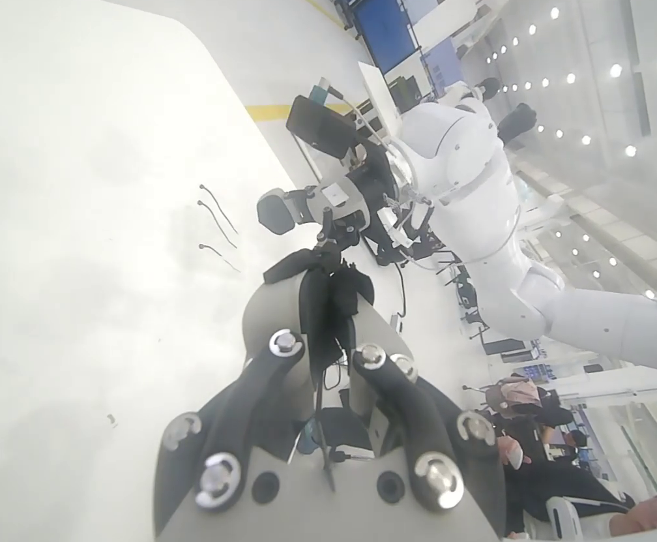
- Give me the depth of the surface at (535,474). Use cm.
= 101.9
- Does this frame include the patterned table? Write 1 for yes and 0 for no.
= 0
- Point to any table.
= (109,242)
